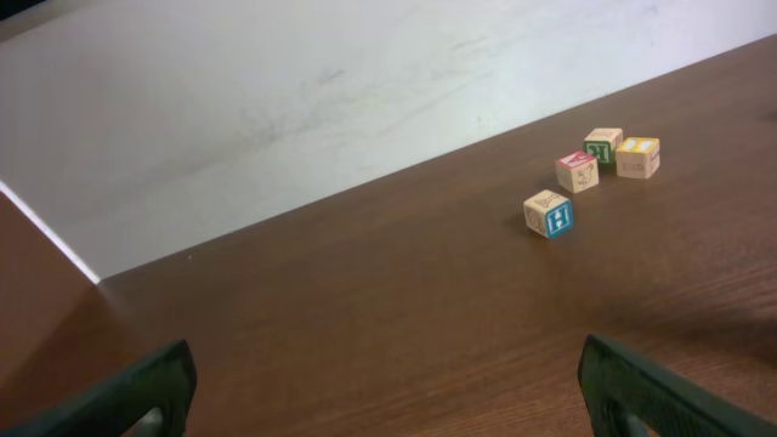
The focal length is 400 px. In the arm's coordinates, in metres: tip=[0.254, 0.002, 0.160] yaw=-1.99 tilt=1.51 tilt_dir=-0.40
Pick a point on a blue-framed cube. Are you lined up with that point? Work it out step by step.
Blue-framed cube: at (549, 213)
Where the gripper would land if lowered straight down: below the picture
Error right in the picture ≈ 0.105 m
Error up in the picture ≈ 0.248 m
Picture right, in the arm's axes = (cos(yaw), sin(yaw)) = (cos(-1.99), sin(-1.99)) = (-0.407, -0.913)
Picture up, in the arm's axes = (-sin(yaw), cos(yaw)) = (0.913, -0.407)
Move = error right · picture right + error up · picture up = 0.105 · (-0.407, -0.913) + 0.248 · (0.913, -0.407) = (0.184, -0.197) m
Target = tip + move = (0.254, 0.002) + (0.184, -0.197) = (0.438, -0.195) m
Distance to move = √(0.184² + (-0.197)²) = 0.270 m
Lined up (within 0.02 m)? 0.270 ≥ 0.02, so no
